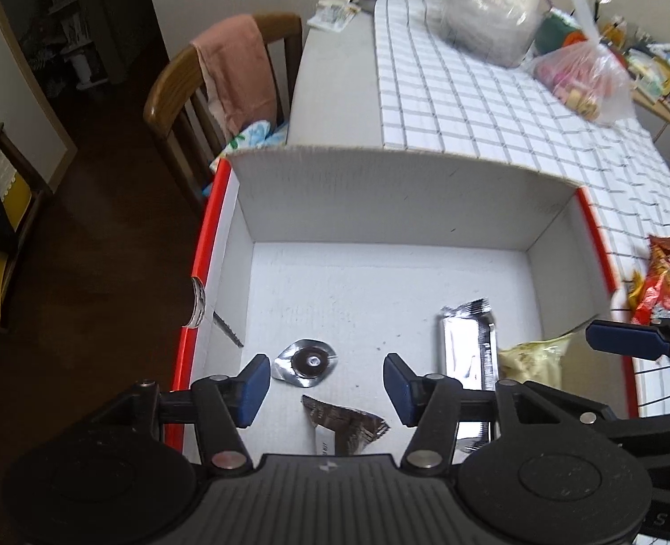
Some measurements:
Guess how far point 324,449 is from the lens. -> approx. 201 mm
Looking at this photo, what's the depth of point 162,329? -> approx. 990 mm
Check if point 446,448 is closer to camera than point 62,269. -> yes
Which one is farther, camera-wise: point 464,89 or point 187,264? -> point 187,264
i need the depth for point 154,262 -> approx. 1105 mm
